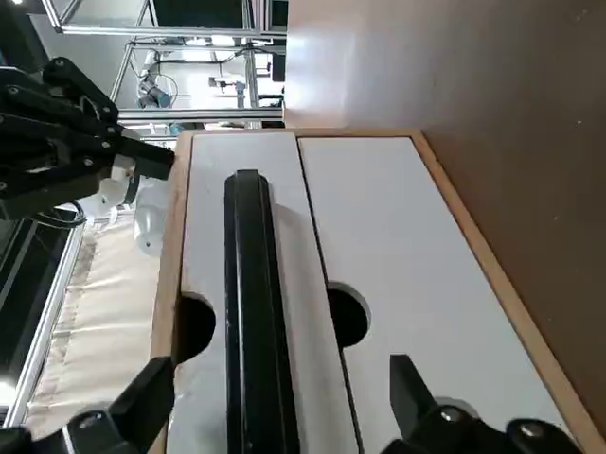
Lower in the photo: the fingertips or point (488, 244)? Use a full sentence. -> The fingertips are lower in the photo.
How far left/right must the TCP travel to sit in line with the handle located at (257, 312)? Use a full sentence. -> Centering the tool tip on the handle located at (257, 312) calls for a sideways translation of 12 millimetres left.
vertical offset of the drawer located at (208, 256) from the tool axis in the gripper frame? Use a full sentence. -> On the wrist cam picture, the drawer located at (208, 256) is away from where the fingers aim, vertically, by 30 millimetres up.
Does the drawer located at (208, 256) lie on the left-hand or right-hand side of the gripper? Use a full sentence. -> The drawer located at (208, 256) lies to the gripper's left.
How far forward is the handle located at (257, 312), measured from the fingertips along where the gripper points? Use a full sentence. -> Depth-wise, along the approach, the handle located at (257, 312) lies in front of the fingers by 10 millimetres.
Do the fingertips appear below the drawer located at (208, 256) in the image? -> Yes.
